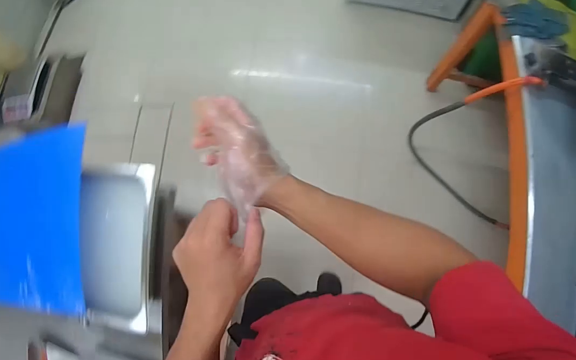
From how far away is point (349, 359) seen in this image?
0.266m

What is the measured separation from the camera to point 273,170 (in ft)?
1.239

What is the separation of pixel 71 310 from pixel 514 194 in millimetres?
1167

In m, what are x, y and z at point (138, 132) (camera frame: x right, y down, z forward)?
(-0.778, -0.251, 1.585)

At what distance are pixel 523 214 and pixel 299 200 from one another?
25.41 inches

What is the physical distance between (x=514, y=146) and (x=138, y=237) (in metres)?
0.936

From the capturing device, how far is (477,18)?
1.014 m

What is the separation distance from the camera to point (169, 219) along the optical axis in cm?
71.3

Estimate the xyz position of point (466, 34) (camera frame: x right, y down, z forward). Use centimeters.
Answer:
(68.2, -59.3, 108.4)

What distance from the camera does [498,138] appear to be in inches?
64.39

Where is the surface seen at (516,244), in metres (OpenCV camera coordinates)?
(0.580, 0.157, 0.690)

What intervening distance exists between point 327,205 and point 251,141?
11.4 centimetres

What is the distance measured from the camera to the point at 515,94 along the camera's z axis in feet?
2.425

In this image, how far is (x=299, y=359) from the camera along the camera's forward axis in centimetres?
29.9

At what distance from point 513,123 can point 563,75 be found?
231 mm

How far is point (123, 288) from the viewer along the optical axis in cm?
58.9

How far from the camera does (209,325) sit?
330 millimetres

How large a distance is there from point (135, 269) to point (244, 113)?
1.274 ft
